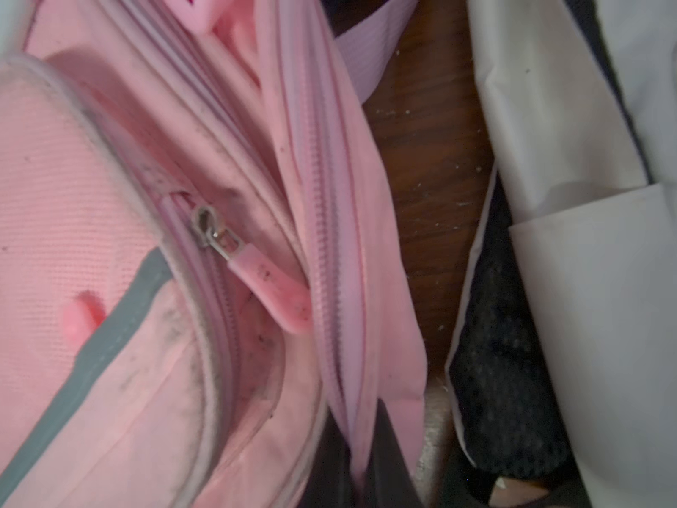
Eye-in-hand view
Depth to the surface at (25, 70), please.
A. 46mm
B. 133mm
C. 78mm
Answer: C
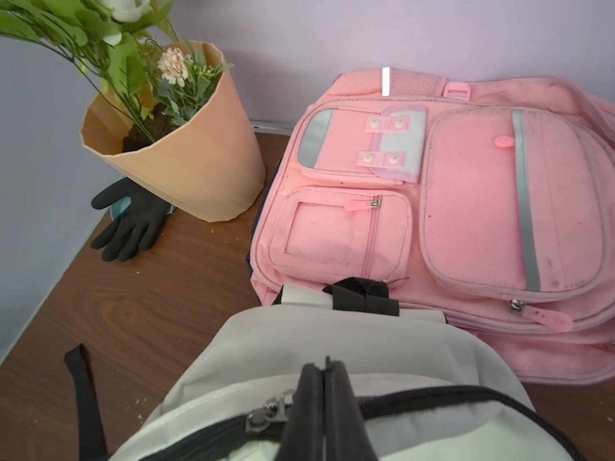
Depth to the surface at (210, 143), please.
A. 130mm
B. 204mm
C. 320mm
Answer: C
